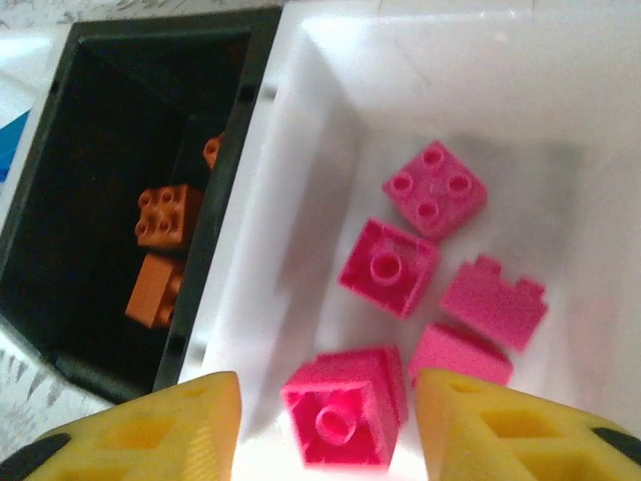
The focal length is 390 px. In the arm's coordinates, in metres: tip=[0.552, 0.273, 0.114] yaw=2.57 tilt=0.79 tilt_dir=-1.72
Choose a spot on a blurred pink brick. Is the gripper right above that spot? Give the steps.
Blurred pink brick: pixel (345, 406)
Going straight down, the gripper lands at: (374, 376)
Offset right in the picture ≈ -0.011 m
Offset up in the picture ≈ -0.009 m
Picture right, in the arm's axes = (cos(yaw), sin(yaw)) = (cos(2.57), sin(2.57)) = (-0.841, 0.541)
Picture up, in the arm's axes = (-sin(yaw), cos(yaw)) = (-0.541, -0.841)
Move = offset right · picture right + offset up · picture up = -0.011 · (-0.841, 0.541) + (-0.009) · (-0.541, -0.841) = (0.014, 0.002) m
New position = tip + move = (0.552, 0.273) + (0.014, 0.002) = (0.566, 0.275) m
Length of the move = √(0.014² + 0.002²) = 0.014 m
Lined up (within 0.02 m)? 0.014 < 0.02, so yes
